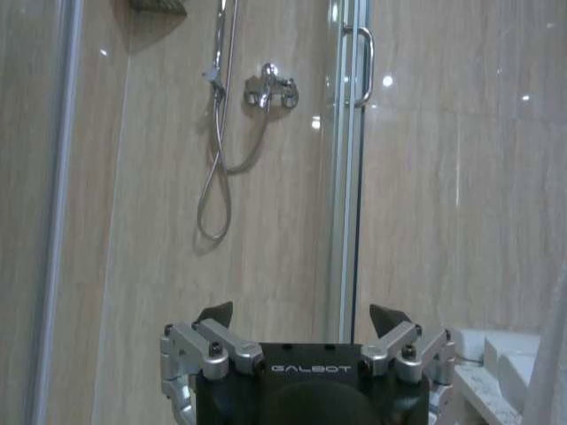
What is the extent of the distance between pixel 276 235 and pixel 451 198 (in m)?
0.663

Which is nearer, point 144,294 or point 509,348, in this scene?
point 509,348

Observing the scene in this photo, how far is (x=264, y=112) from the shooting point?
1086mm

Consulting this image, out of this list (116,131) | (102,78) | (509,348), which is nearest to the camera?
(509,348)

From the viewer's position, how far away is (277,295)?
1.031m

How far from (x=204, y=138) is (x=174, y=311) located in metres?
0.487

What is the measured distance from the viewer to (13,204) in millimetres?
696

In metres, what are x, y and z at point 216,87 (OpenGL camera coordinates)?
(-0.261, 0.342, -1.049)

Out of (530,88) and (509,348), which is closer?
(509,348)

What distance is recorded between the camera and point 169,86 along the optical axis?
1109 millimetres

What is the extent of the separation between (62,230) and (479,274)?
1.387 metres

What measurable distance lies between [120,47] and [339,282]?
102.9 centimetres

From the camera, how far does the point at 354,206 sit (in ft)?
2.231

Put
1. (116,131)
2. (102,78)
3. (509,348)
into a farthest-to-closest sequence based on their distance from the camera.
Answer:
(116,131), (102,78), (509,348)

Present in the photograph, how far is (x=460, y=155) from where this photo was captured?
1095mm

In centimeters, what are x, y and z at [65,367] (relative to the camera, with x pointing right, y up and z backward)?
(-67.5, -35.4, -86.2)

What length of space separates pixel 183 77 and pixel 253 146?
1.124ft

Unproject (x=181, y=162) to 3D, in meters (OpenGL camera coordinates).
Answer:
(-0.402, 0.141, -1.080)

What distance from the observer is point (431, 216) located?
107.3 centimetres

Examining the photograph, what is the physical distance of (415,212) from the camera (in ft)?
3.522

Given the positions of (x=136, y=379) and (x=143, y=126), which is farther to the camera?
(x=143, y=126)

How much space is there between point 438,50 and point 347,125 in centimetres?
71.5

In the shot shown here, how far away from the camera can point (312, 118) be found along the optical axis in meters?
1.103
